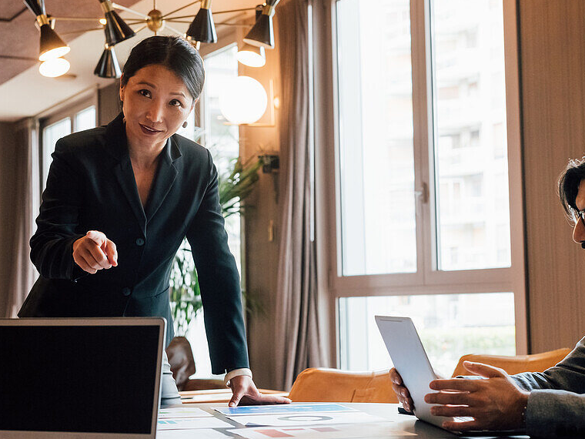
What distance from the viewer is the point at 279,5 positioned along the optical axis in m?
6.06

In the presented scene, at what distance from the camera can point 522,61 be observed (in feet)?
14.4

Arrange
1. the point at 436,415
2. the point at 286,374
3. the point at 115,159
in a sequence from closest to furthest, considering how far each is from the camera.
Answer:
the point at 436,415, the point at 115,159, the point at 286,374

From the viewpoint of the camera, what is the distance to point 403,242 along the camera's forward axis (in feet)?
17.6

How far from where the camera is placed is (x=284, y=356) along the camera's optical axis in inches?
224

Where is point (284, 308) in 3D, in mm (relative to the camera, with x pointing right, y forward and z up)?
(-54, 5697, -587)

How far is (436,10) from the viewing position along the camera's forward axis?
16.9 feet

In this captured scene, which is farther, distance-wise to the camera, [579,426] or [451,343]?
[451,343]

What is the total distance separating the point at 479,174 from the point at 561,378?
287cm

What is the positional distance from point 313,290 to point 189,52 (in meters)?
3.70

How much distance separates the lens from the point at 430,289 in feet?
16.5

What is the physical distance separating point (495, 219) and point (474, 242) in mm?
197

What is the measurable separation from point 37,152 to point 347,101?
17.8 ft

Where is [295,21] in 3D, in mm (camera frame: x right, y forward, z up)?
(24, 5868, 1351)

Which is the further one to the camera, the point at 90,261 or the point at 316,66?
the point at 316,66

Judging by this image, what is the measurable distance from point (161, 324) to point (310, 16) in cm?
471

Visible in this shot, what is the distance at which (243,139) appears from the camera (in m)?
6.50

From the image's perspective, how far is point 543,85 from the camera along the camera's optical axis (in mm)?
4248

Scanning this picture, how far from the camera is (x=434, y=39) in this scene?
517cm

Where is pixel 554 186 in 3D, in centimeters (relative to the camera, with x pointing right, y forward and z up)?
(125, 418, 16)

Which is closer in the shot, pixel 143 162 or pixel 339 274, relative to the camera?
pixel 143 162

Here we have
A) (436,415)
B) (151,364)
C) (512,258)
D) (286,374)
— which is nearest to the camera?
(151,364)

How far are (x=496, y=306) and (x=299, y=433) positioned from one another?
320cm
